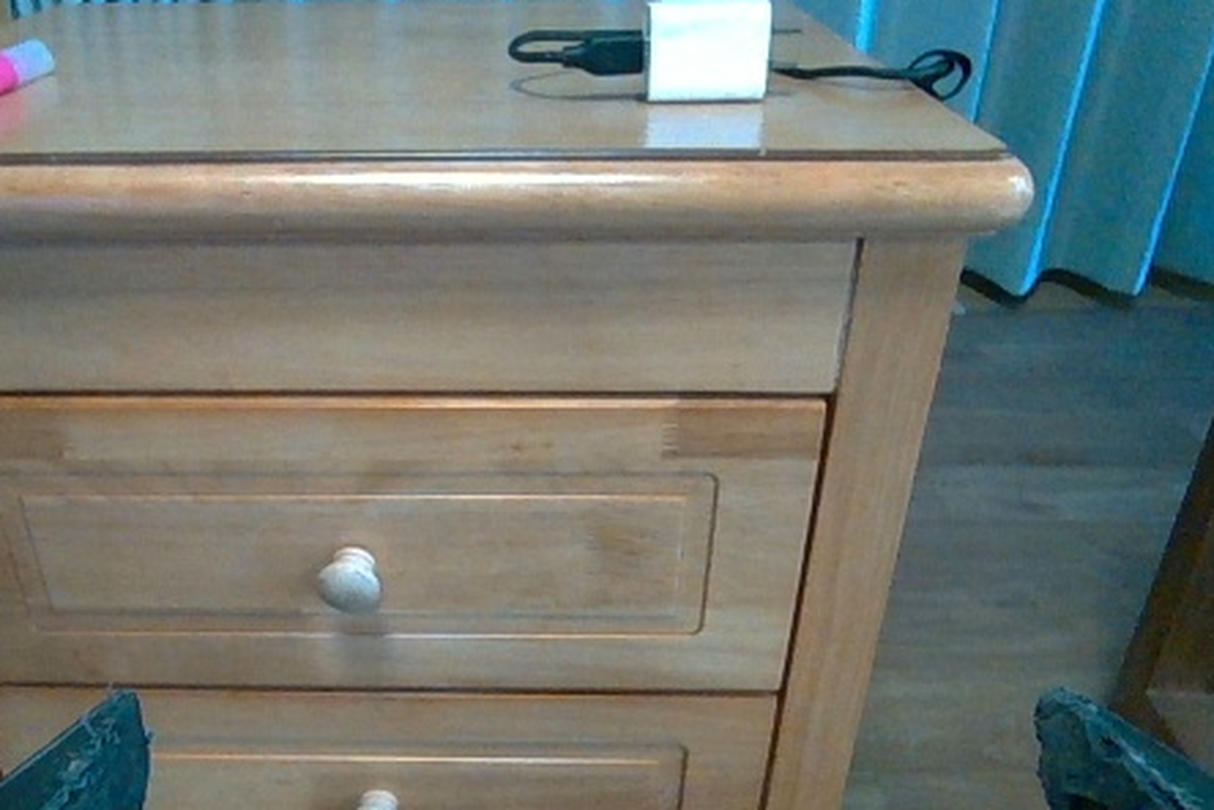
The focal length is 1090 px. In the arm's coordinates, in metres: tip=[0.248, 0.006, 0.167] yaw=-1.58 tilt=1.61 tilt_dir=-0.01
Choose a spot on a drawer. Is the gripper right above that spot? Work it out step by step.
Drawer: at (351, 548)
Going straight down, the gripper lands: below the image
Offset right in the image ≈ -0.070 m
Offset up in the image ≈ 0.304 m
Image right, in the arm's axes = (cos(yaw), sin(yaw)) = (cos(-1.58), sin(-1.58)) = (-0.009, -1.000)
Image up, in the arm's axes = (-sin(yaw), cos(yaw)) = (1.000, -0.009)
Move = offset right * image right + offset up * image up = -0.070 * (-0.009, -1.000) + 0.304 * (1.000, -0.009) = (0.305, 0.067) m
New position = tip + move = (0.248, 0.006) + (0.305, 0.067) = (0.553, 0.073) m
Distance to move = sqrt(0.305^2 + 0.067^2) = 0.312 m
Lined up (within 0.02 m)? 0.312 >= 0.02, so no
